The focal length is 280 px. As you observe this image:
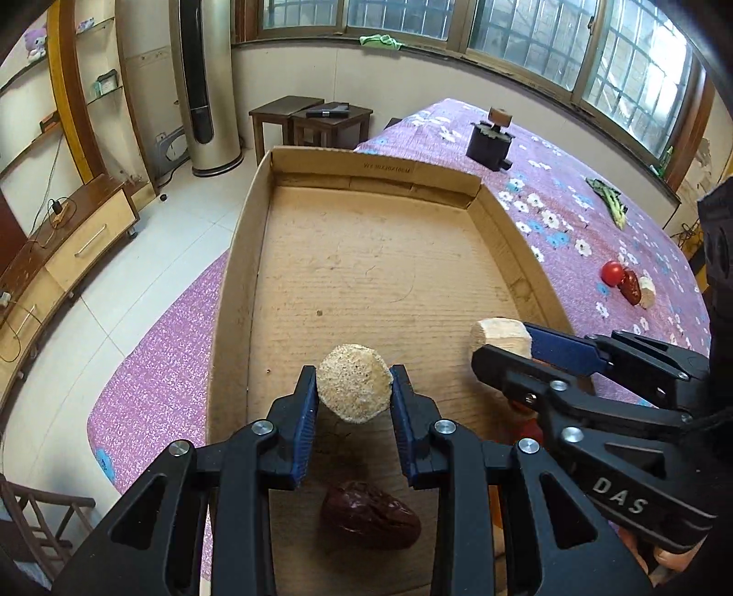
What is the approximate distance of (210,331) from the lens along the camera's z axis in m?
0.159

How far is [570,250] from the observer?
262 mm

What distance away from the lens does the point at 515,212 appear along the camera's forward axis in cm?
28.4

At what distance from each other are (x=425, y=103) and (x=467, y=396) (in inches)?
56.67

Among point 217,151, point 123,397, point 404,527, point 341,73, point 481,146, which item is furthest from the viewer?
point 217,151

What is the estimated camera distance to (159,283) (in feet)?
3.560

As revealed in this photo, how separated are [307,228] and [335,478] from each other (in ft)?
0.543

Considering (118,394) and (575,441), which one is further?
(118,394)

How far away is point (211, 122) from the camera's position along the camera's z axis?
4.306 ft

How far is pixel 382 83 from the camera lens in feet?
3.662

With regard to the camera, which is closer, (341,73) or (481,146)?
(481,146)

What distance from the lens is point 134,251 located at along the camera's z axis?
3.852 ft

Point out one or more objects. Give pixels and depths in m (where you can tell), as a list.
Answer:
- dark red date [368, 516]: 0.084 m
- pale chunk [647, 292]
- cardboard box [238, 257]: 0.140 m
- red tomato [612, 273]
- purple flowered cloth [549, 184]: 0.360 m
- green vegetable [606, 200]

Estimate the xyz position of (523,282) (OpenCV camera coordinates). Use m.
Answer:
(0.136, -0.015, 0.197)

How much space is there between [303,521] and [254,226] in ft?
0.554

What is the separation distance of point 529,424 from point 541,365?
0.168 ft

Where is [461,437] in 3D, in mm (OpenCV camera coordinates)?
(32, 40, 72)

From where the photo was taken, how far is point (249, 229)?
161 mm
